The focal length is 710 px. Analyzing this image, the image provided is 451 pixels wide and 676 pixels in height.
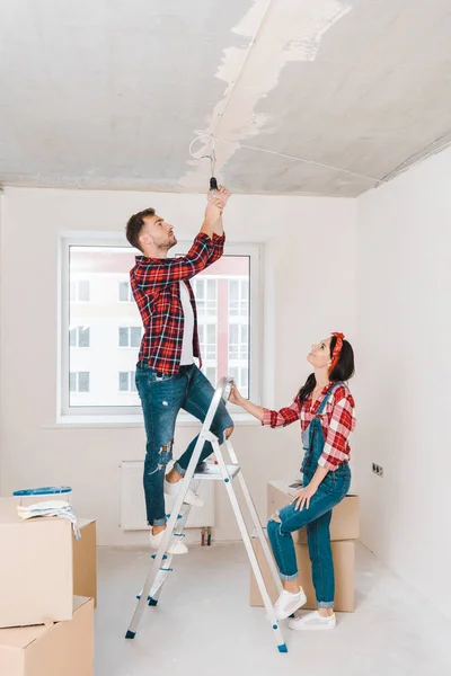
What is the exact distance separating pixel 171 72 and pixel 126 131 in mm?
750

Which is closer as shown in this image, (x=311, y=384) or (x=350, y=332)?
(x=311, y=384)

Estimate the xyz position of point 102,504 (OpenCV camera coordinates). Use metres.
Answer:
(-0.76, 1.02, 4.40)

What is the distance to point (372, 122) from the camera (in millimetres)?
2994

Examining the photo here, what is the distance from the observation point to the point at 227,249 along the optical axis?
186 inches

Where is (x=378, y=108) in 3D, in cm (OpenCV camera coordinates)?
(60, -91, 282)

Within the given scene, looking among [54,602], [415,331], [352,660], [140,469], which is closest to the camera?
[54,602]

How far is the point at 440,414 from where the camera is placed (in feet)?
11.0

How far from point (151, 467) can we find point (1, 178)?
80.8 inches

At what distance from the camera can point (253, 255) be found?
4.73 meters

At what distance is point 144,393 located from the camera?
3.08 meters

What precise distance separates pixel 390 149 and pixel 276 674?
2.35 metres

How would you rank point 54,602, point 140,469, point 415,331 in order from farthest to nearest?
point 140,469 > point 415,331 > point 54,602

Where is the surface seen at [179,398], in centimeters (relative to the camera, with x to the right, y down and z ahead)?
(-20, 26, 309)

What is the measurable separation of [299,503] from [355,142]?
1.65 m

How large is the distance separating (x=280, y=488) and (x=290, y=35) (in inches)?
87.2

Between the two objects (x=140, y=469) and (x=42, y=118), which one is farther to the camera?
(x=140, y=469)

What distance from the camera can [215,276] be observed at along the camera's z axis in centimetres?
474

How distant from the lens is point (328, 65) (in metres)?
2.38

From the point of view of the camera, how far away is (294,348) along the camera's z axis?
178 inches

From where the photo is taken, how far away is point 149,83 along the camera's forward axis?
254 cm

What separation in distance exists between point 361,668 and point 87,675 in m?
1.06

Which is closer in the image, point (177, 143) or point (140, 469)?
point (177, 143)
